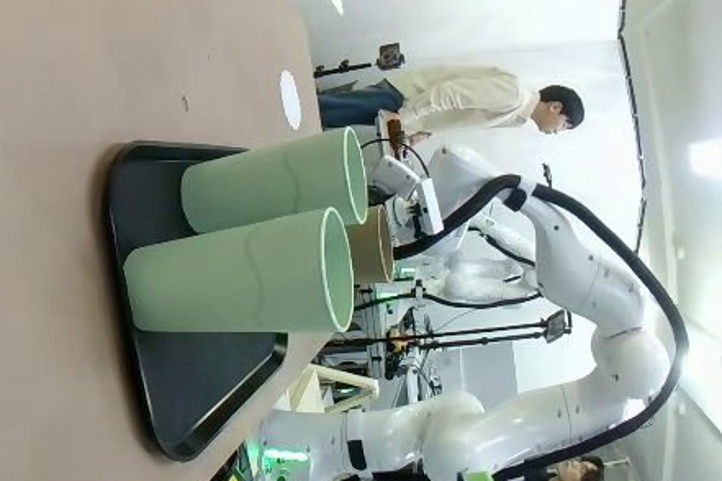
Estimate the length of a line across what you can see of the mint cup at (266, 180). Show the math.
Physical size ~ 15.9 cm
Edge pixels: (180, 186), (363, 175)
Size in the image = sqrt((363 - 180)**2 + (186 - 175)**2) = 183 px
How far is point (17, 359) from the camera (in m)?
0.306
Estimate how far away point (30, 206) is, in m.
0.328
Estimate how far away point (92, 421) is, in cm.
36.8
